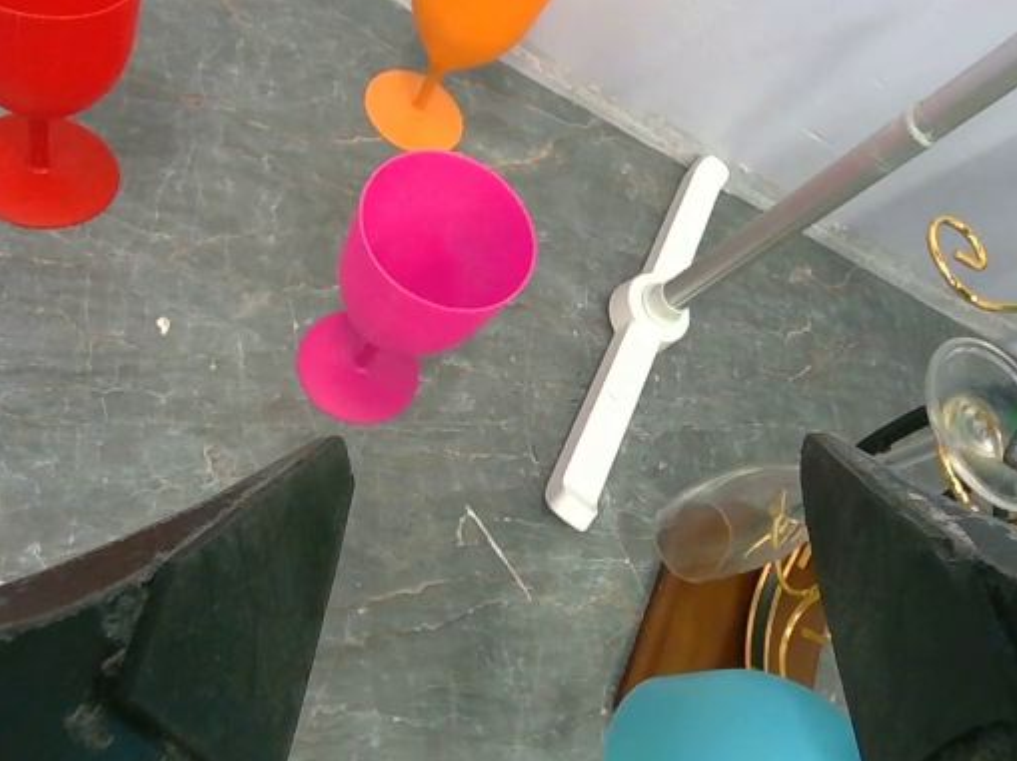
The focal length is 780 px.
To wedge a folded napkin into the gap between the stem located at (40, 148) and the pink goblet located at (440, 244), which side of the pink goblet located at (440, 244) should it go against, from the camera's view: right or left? left
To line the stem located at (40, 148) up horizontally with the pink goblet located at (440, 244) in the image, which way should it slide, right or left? right
